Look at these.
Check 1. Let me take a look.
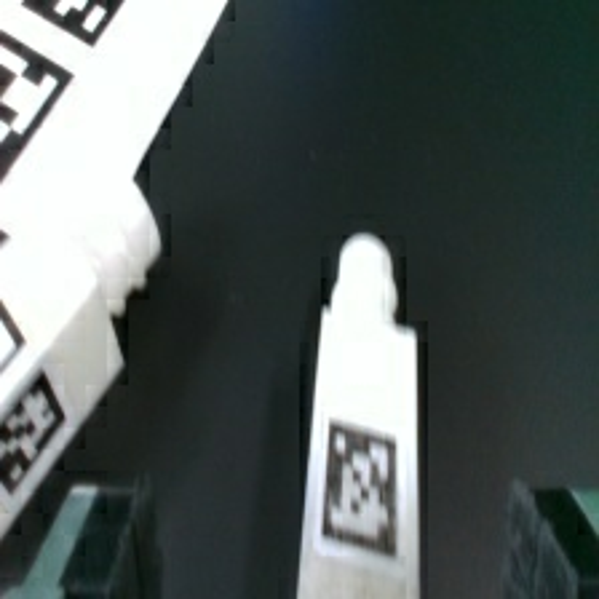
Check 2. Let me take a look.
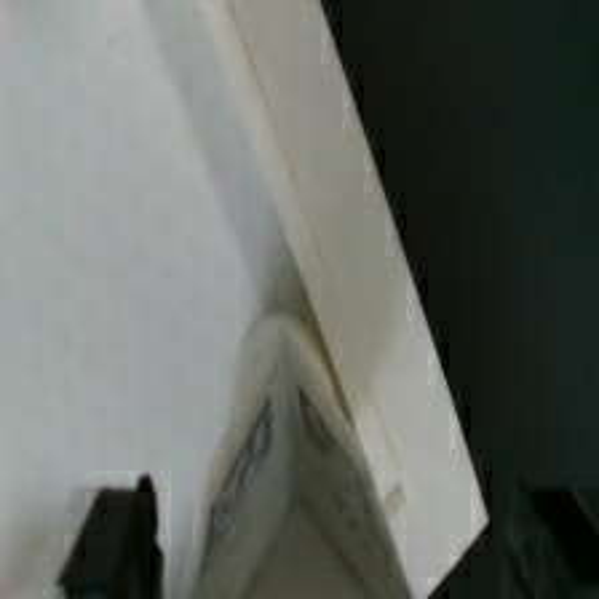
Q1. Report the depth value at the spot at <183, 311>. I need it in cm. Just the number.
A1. 13.9

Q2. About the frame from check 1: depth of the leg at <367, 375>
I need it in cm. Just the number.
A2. 13.0

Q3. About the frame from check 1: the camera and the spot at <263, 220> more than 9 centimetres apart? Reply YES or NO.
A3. YES

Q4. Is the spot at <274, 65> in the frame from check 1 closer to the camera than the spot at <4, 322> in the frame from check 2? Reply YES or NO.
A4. NO

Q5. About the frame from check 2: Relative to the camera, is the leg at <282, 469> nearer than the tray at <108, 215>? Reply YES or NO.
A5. YES

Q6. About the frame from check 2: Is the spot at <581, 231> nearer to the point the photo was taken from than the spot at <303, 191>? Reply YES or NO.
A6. NO

